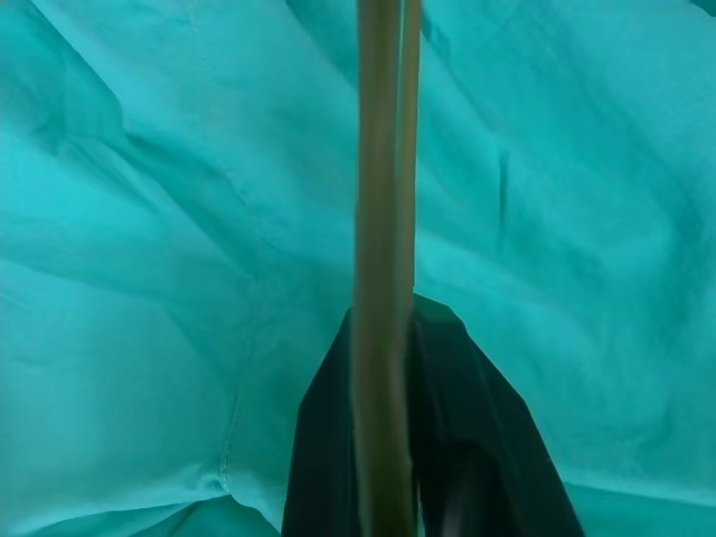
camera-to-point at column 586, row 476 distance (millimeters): 104
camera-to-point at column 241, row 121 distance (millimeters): 132
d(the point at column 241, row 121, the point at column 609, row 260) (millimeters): 113
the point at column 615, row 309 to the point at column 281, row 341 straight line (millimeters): 90
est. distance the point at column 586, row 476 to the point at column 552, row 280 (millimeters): 49
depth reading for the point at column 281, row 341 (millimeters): 119
